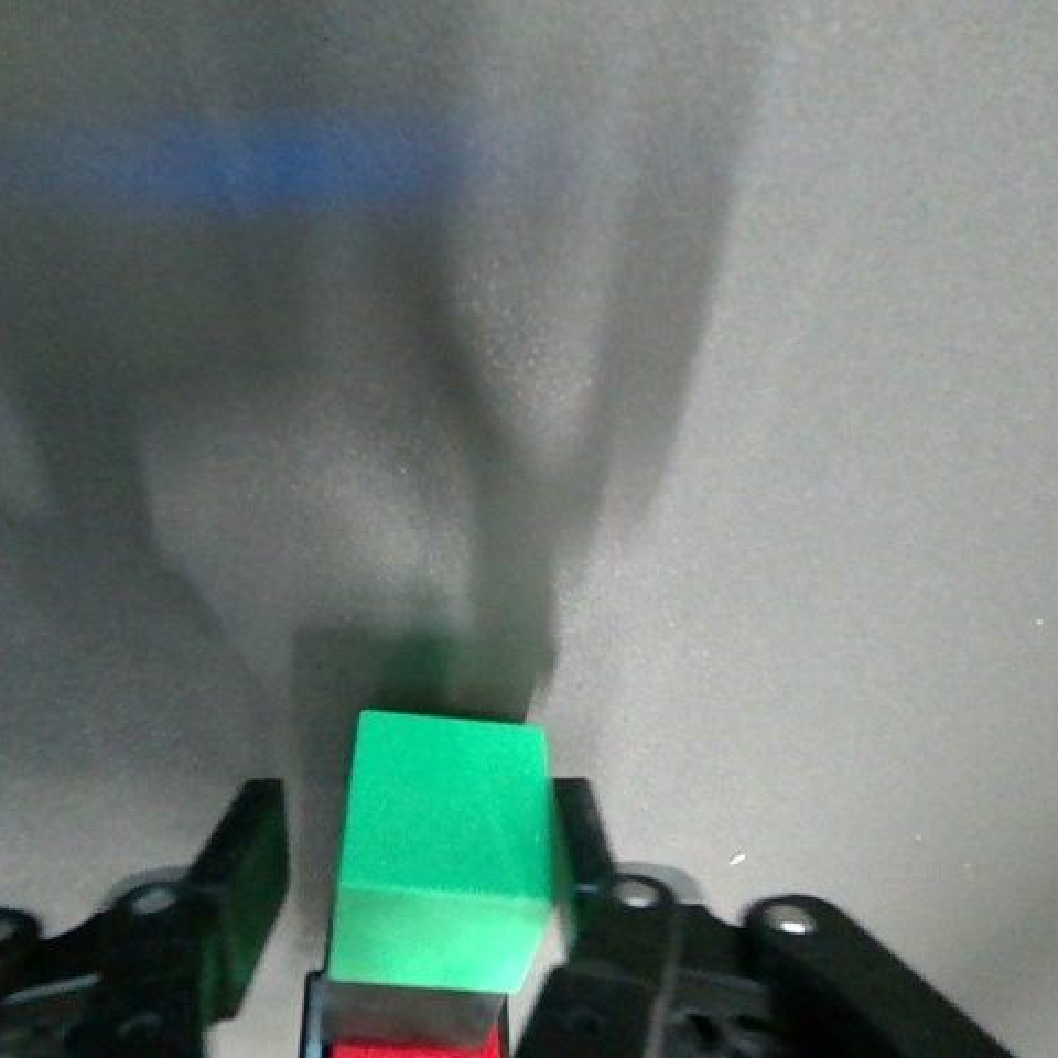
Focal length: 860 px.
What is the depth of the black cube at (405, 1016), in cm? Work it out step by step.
Real span ≈ 3.1 cm
Endpoints: (322, 1009), (493, 1024)
Span in the image = √((493 − 322)² + (1024 − 1009)²) = 172 px
Depth = focal length × real span / span in the image = 860 × 3.1 / 172 = 15.5 cm
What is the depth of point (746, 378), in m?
0.12
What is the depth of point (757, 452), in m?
0.13
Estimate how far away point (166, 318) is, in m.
0.11
